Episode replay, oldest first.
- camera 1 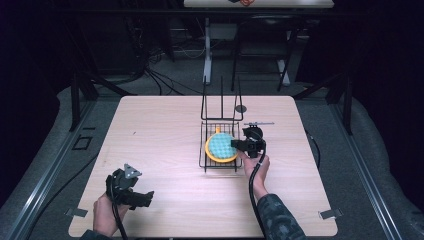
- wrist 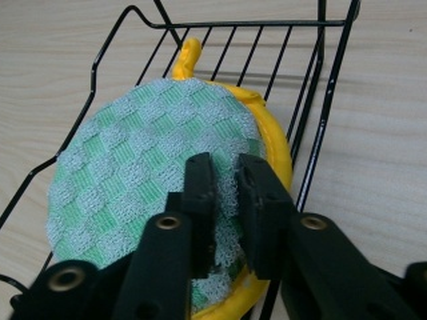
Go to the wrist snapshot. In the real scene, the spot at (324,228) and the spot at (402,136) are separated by 119 mm, point to point.
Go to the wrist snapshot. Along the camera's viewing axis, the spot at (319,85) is 186 mm out.
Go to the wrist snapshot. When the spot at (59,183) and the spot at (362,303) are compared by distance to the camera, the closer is the spot at (362,303).
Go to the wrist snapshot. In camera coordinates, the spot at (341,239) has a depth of 65 mm.
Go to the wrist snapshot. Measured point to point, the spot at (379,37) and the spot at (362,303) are 188 mm apart.
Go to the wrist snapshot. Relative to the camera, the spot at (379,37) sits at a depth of 187 mm.
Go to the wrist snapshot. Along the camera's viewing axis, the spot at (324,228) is 69 mm out.
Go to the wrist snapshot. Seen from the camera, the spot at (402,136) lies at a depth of 158 mm.
